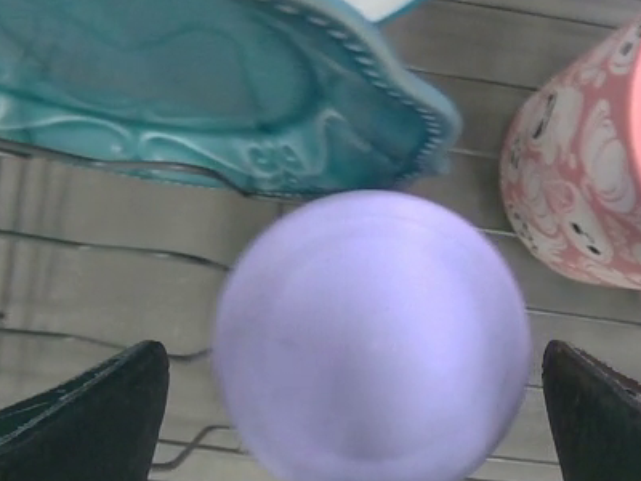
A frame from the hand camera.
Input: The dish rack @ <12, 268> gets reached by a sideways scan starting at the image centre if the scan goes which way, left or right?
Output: left
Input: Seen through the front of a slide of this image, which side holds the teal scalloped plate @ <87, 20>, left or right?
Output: left
